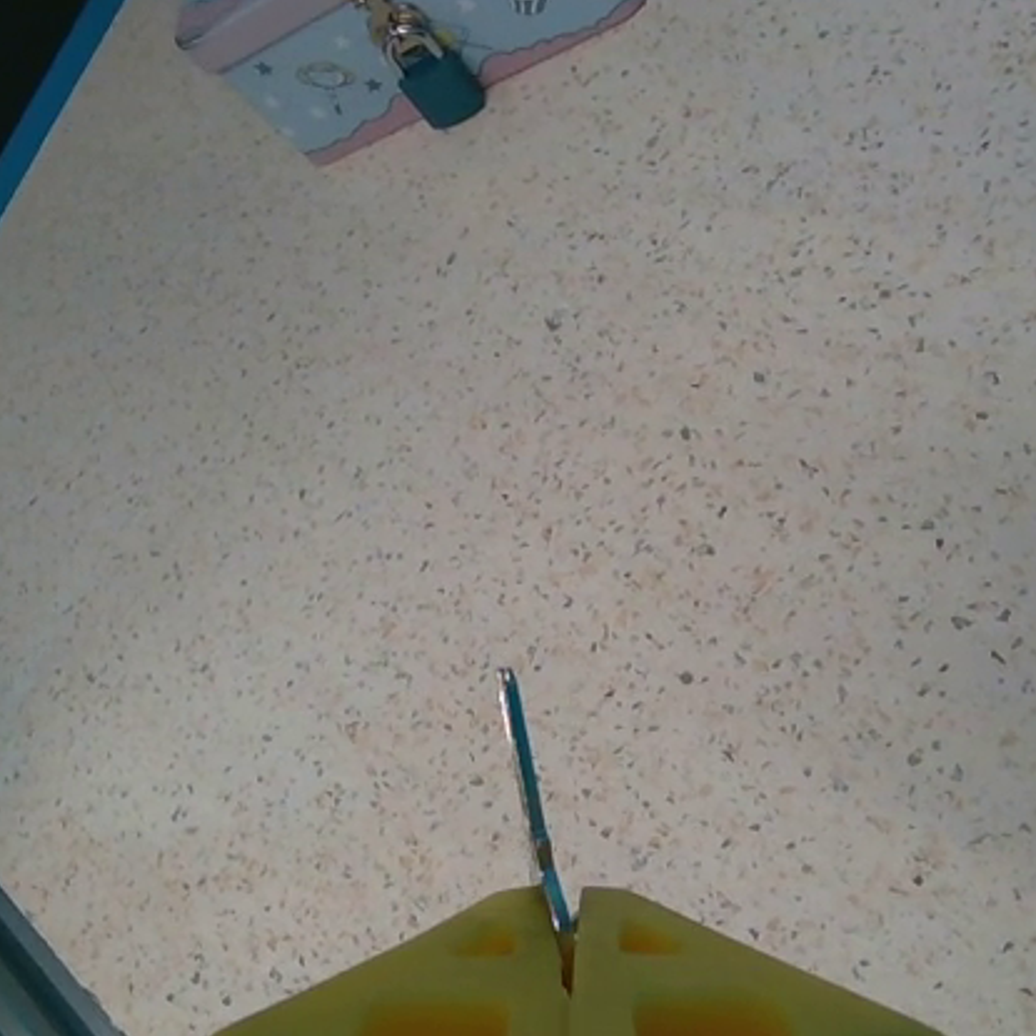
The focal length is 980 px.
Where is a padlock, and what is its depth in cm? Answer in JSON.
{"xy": [438, 83], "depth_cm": 37.7}
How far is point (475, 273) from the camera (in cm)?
36.0
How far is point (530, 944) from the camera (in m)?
0.080
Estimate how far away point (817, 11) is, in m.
0.318
